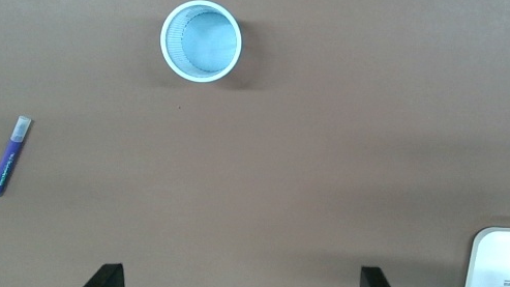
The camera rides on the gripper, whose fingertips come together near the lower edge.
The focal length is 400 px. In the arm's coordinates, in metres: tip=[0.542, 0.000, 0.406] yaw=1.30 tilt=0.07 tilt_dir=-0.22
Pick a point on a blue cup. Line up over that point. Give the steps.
Blue cup: pixel (201, 34)
Where the gripper would land: (261, 118)
Error right in the picture ≈ -0.078 m
Error up in the picture ≈ 0.115 m
Picture right, in the arm's axes = (cos(yaw), sin(yaw)) = (cos(1.30), sin(1.30)) = (0.267, 0.964)
Picture up, in the arm's axes = (-sin(yaw), cos(yaw)) = (-0.964, 0.267)
Move = error right · picture right + error up · picture up = -0.078 · (0.267, 0.964) + 0.115 · (-0.964, 0.267) = (-0.132, -0.044) m
Goal = tip + move = (0.542, 0.000) + (-0.132, -0.044) = (0.410, -0.044) m
Length of the move = √((-0.132)² + (-0.044)²) = 0.139 m
Lined up to begin with (within 0.02 m)? 0.139 ≥ 0.02, so no
